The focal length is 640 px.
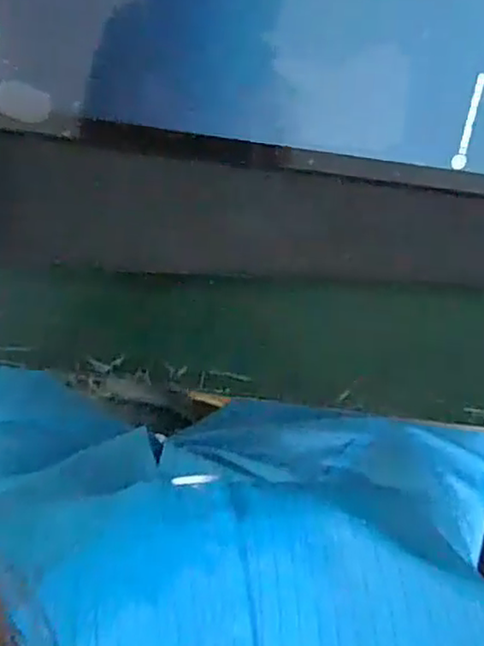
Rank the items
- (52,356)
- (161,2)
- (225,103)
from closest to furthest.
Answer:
(161,2) → (225,103) → (52,356)

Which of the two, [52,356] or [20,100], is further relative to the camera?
[52,356]

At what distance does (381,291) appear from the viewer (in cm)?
28.4

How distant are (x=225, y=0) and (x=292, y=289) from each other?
0.124 m

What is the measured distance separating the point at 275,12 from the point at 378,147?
66 millimetres

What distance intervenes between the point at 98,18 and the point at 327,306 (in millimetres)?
152

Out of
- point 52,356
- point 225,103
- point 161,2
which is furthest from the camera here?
point 52,356

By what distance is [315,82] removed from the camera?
23.3 centimetres

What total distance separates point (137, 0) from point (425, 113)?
116 mm

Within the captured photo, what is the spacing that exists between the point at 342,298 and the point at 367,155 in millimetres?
67

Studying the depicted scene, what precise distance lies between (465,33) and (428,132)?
0.039 meters

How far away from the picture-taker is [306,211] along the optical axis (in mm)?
269

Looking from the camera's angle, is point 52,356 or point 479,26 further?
point 52,356

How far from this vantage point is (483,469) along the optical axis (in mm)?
524

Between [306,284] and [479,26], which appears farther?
[306,284]

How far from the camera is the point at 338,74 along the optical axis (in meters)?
0.232

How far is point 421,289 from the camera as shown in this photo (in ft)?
0.931

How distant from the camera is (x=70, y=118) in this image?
0.225 metres

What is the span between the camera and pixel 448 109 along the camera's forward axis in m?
0.234

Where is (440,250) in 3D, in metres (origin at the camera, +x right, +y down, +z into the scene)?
(0.087, -0.033, 0.276)

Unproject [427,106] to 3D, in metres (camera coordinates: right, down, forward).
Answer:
(0.072, -0.084, 0.235)

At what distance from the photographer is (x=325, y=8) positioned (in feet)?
0.720

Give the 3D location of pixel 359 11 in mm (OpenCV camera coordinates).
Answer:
(44, -115, 220)
